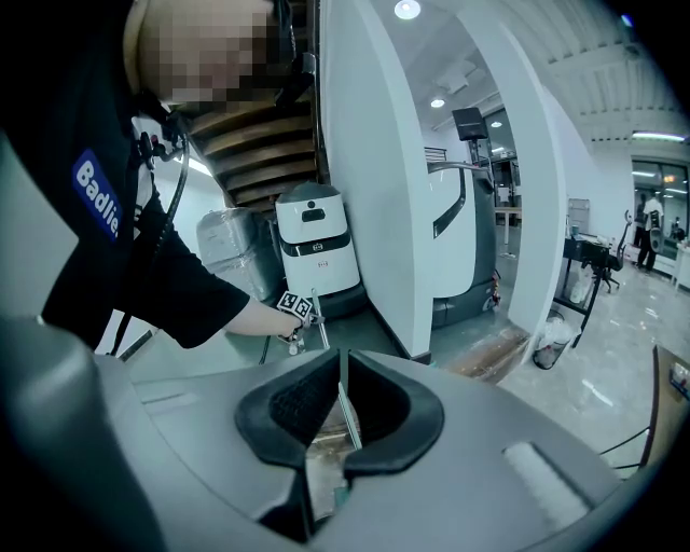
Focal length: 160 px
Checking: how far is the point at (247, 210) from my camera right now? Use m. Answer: Depth: 1.28 m.
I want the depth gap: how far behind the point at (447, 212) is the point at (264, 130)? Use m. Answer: Depth difference is 0.38 m.
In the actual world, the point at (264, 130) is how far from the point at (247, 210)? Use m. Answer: It's about 0.81 m.
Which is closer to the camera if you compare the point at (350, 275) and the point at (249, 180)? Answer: The point at (350, 275) is in front.
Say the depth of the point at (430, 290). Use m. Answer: It's about 0.62 m away.
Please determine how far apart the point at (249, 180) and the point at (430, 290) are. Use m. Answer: Roughly 2.15 m in a straight line.
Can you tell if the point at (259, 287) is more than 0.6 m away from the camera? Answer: Yes
